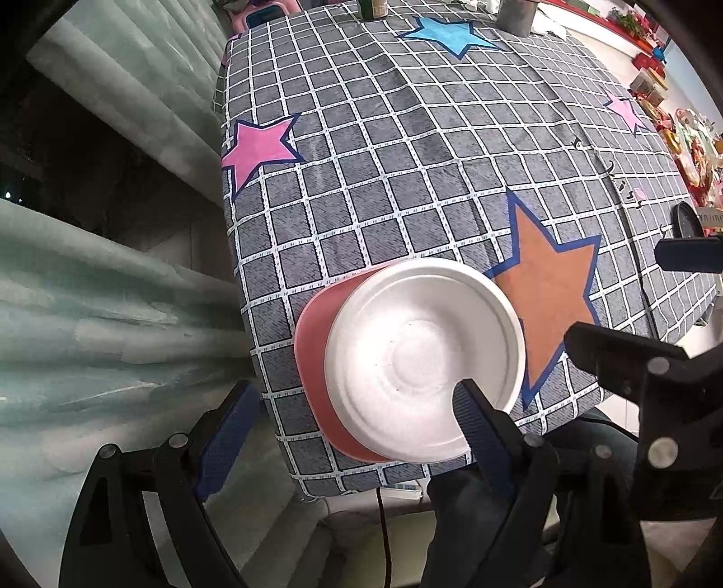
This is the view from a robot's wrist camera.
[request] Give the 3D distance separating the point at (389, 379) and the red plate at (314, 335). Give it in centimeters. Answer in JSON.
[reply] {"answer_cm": 6.6}
